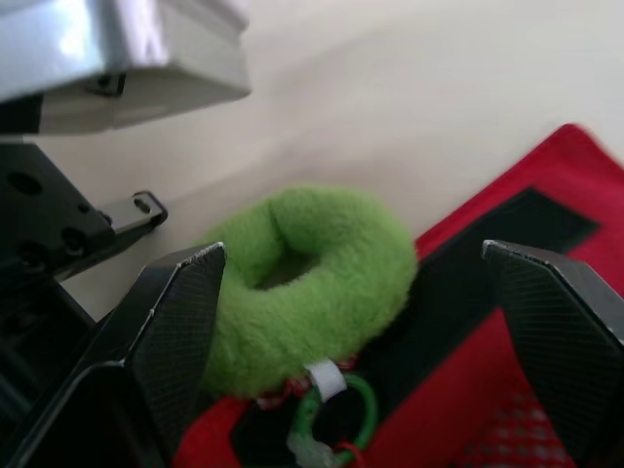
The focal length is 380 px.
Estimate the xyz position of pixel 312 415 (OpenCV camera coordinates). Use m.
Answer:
(-0.001, 0.049, 0.102)

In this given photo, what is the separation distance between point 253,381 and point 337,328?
0.99 inches

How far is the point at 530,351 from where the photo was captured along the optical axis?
3.08 inches

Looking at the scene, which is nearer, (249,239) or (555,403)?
(555,403)

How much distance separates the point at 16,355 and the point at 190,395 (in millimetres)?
36

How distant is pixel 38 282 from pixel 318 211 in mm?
73

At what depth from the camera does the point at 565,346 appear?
0.067 metres

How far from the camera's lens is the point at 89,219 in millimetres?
99

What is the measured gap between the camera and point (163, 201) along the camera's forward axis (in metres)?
0.140

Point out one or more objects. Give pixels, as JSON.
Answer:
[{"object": "green fluffy ring", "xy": [323, 263]}]

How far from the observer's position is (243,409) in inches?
4.15

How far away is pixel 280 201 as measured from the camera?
12.3cm

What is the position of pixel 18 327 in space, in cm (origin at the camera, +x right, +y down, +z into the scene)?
(-6.5, 2.0, 8.1)

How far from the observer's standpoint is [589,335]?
0.061 meters

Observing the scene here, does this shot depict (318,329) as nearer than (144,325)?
No

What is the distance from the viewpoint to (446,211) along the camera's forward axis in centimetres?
13.4

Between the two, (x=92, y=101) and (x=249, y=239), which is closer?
(x=92, y=101)
